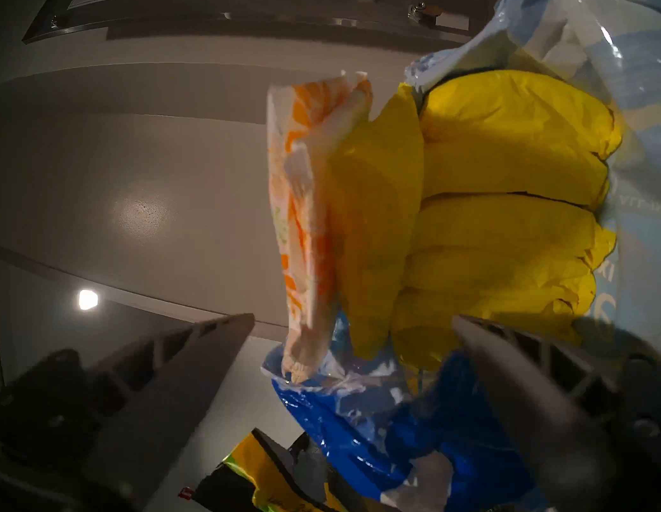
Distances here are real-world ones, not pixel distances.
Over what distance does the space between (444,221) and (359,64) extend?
0.35 meters

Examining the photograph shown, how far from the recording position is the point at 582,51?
0.257 feet

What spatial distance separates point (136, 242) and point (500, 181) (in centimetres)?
83.6

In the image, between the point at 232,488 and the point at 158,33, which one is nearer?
the point at 232,488

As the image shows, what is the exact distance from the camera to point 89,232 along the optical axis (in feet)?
2.49

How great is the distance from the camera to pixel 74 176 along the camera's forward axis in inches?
29.89

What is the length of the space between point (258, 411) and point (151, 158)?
2.24 m

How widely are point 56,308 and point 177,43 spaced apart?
7.450 feet

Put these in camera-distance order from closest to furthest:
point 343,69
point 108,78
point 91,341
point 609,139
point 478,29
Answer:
point 609,139 < point 478,29 < point 343,69 < point 108,78 < point 91,341

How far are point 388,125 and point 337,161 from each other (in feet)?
0.09

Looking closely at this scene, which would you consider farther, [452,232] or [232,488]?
[232,488]

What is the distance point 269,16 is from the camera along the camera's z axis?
29.9 cm

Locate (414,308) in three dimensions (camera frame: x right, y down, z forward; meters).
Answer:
(0.032, 0.020, 0.115)

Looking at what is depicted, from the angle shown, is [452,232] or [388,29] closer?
[452,232]

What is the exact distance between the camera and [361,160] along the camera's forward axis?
0.282 feet

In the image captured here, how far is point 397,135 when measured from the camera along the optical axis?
9.5 cm

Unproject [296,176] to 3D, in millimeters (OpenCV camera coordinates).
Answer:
(-9, -21, 81)

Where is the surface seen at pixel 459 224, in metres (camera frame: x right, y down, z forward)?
(0.045, -0.011, 0.105)

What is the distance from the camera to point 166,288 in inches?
28.88

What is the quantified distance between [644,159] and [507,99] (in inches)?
1.97

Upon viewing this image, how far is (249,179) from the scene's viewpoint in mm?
689

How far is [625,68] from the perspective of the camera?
5.8 centimetres

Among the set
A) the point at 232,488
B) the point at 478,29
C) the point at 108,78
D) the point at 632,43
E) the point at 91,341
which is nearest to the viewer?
the point at 632,43
